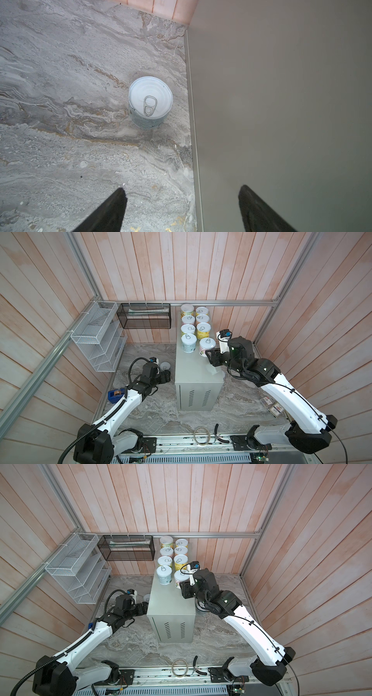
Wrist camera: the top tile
The pale blue-white can at <150, 102>: lateral and vertical shift needed to align the TCP? Tell me briefly. 0.051 m to the left and 0.014 m up.
Report the distance the pale blue-white can at <150, 102> lies ahead of the fingertips along the gripper's heading. Tell me briefly. Estimated 0.148 m.
